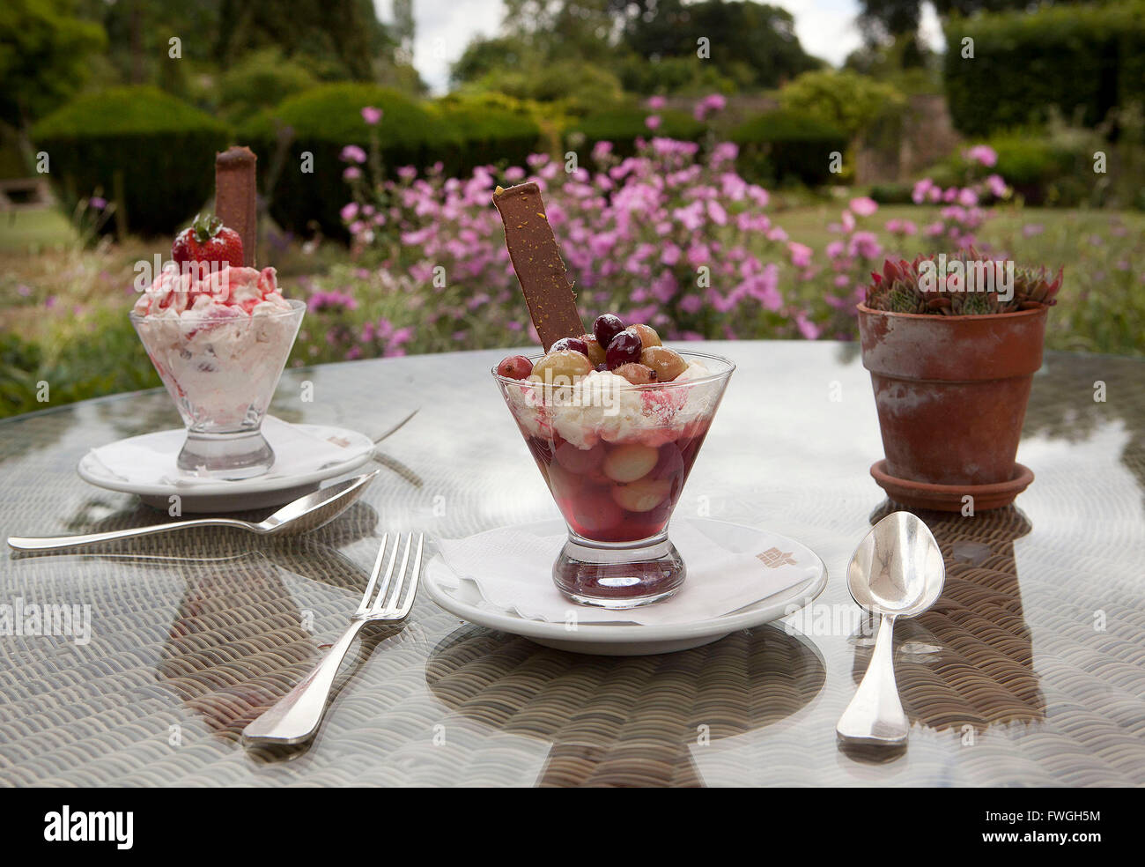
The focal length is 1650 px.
[INFO] width of the terracotta flower pot at pixel 950,392: 3.5 inches
[INFO] the glass dessert cup at pixel 617,474 vs the terracotta flower pot at pixel 950,392 nearer: the glass dessert cup
[INFO] depth to the silver fork at pixel 321,677: 26.3 inches
[INFO] the white napkin at pixel 698,596 span: 6.5 inches
